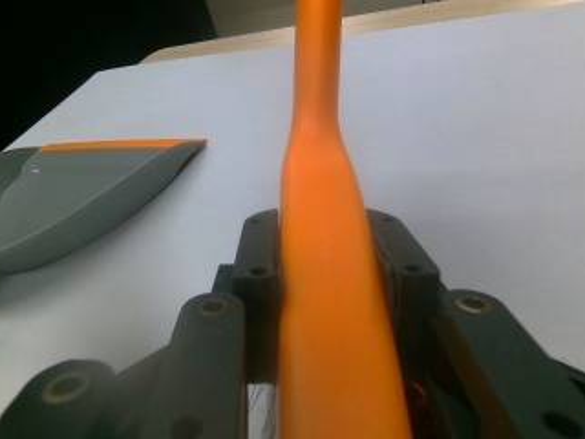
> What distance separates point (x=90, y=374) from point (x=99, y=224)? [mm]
183 millimetres
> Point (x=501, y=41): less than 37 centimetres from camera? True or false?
True
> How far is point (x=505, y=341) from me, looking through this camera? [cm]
6.0 centimetres
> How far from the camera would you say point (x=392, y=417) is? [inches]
2.5 inches
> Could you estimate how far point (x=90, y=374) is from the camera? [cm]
5.9 centimetres
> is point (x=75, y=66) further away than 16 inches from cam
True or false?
True
